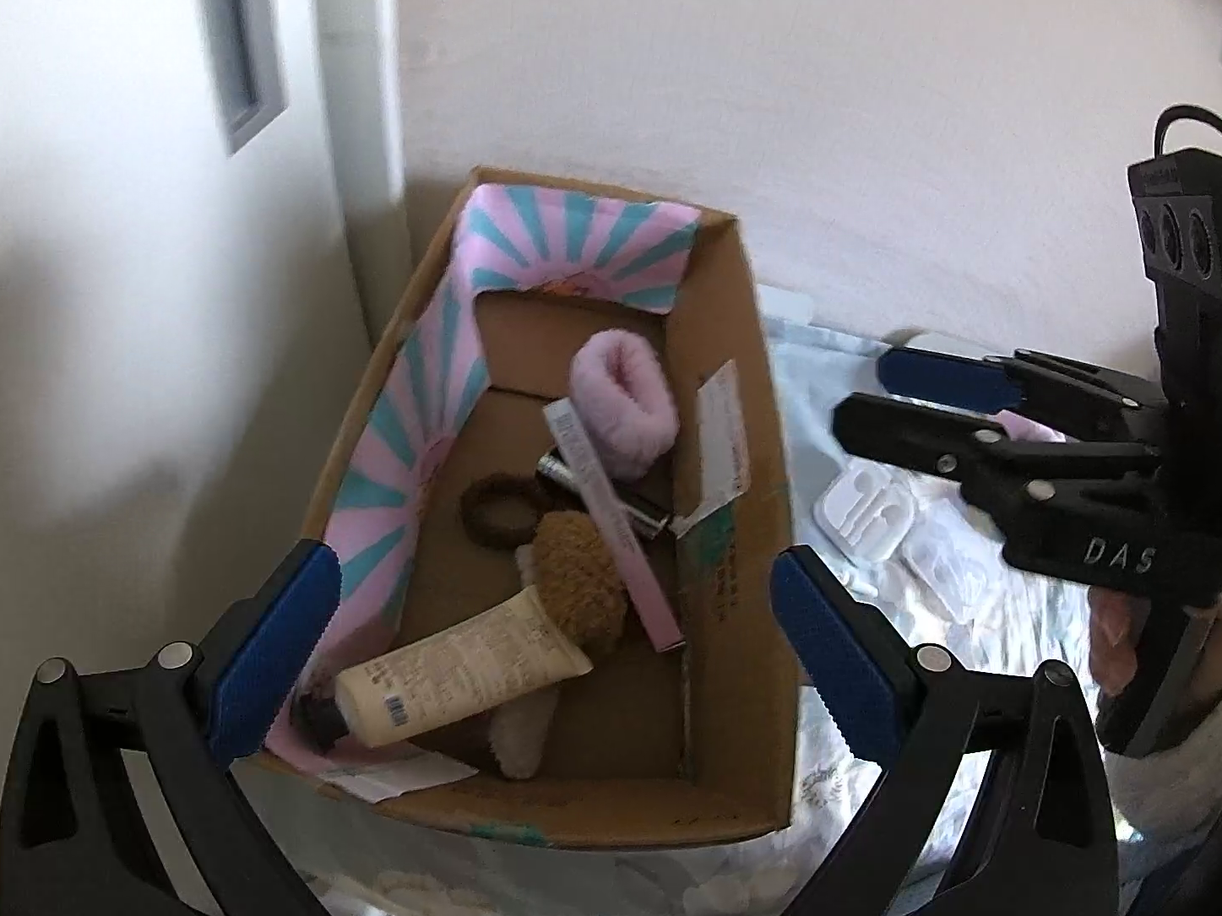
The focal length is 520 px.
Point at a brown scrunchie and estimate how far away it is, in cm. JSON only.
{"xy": [502, 509], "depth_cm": 28.7}
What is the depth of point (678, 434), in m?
0.301
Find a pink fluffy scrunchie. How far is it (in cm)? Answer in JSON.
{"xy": [625, 403], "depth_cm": 27.0}
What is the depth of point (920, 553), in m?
0.290
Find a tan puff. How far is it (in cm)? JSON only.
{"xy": [578, 572], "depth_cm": 22.0}
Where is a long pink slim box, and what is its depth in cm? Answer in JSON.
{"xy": [616, 526], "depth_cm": 24.4}
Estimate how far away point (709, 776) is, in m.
0.185
